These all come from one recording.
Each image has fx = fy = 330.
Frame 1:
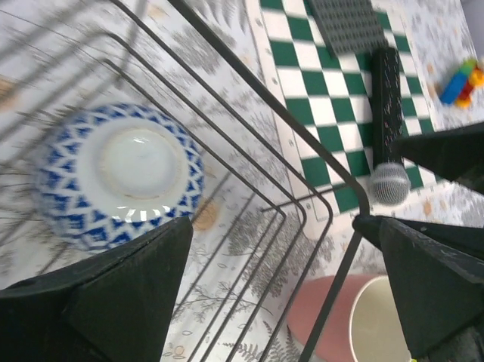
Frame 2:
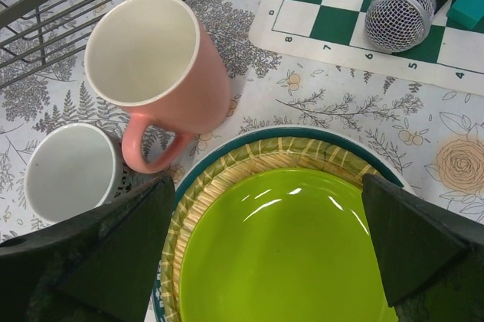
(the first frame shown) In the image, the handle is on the right.
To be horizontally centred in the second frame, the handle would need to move right.
